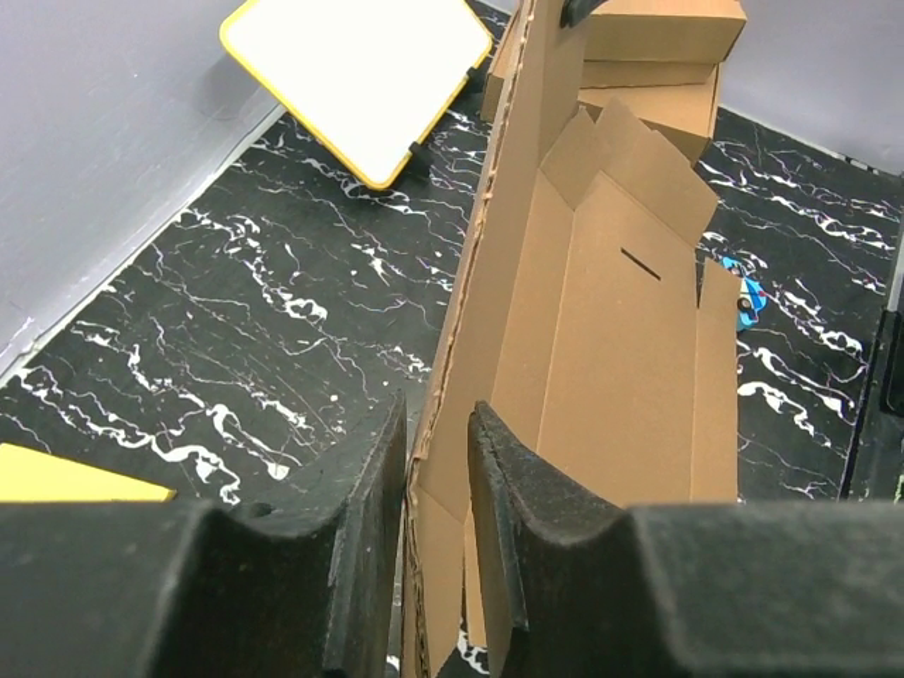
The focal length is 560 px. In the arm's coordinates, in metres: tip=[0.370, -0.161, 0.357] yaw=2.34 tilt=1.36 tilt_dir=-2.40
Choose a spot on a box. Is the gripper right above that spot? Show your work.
Box: at (579, 328)
Where the gripper would land: (399, 560)
Offset right in the picture ≈ 0.112 m
Offset up in the picture ≈ 0.132 m
Picture right, in the arm's axes = (cos(yaw), sin(yaw)) = (cos(2.34), sin(2.34)) = (-0.696, 0.718)
Picture up, in the arm's axes = (-sin(yaw), cos(yaw)) = (-0.718, -0.696)
Move = offset right × picture right + offset up × picture up = 0.112 × (-0.696, 0.718) + 0.132 × (-0.718, -0.696) = (-0.173, -0.011) m
Goal = tip + move = (0.370, -0.161) + (-0.173, -0.011) = (0.197, -0.172) m
Length of the move = √((-0.173)² + (-0.011)²) = 0.173 m
Lined up (within 0.02 m)? 0.173 ≥ 0.02, so no
